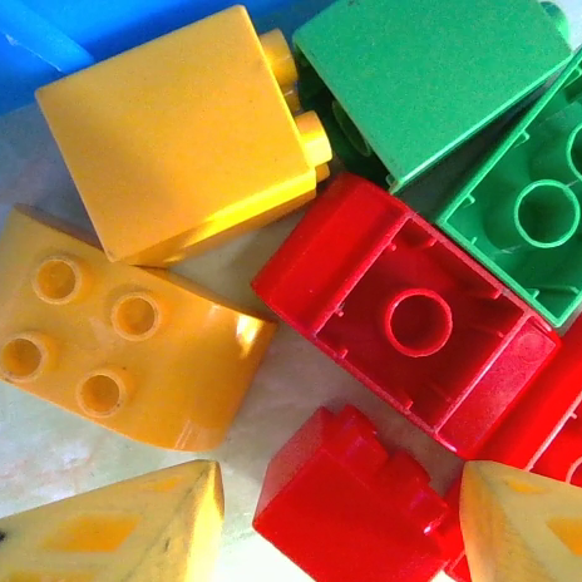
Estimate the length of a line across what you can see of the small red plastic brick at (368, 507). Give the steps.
Physical size ≈ 2.9 cm
Edges: (310, 575), (412, 456)
Apparent size = sqrt((412 - 310)^2 + (575 - 456)^2) = 157 px
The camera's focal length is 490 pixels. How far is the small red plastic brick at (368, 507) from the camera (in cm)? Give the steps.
Distance = focal length * physical size / apparent size = 490 * 2.9 / 157 = 9.1 cm
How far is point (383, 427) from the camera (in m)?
0.12
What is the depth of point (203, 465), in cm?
8.6
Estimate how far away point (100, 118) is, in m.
0.08
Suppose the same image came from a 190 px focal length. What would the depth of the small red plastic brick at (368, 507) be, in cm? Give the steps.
Distance = focal length * physical size / apparent size = 190 * 2.9 / 157 = 3.5 cm
